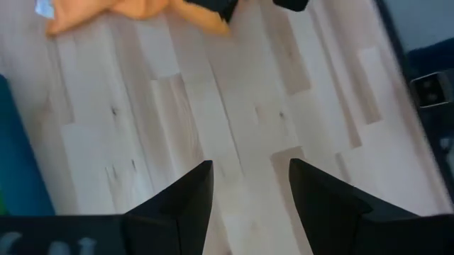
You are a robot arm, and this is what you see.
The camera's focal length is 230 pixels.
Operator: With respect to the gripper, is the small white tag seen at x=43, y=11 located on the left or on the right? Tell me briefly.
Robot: My answer: left.
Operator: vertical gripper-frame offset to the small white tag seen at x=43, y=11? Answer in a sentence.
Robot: You need 10.0 cm up.
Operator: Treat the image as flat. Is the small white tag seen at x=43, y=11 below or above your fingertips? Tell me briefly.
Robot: In the image, the small white tag seen at x=43, y=11 is above the fingertips.
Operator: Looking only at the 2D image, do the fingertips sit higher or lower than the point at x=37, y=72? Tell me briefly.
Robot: The fingertips are lower in the 2D image.
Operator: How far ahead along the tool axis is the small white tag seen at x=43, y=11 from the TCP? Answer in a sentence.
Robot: The small white tag seen at x=43, y=11 is 24.3 cm ahead.
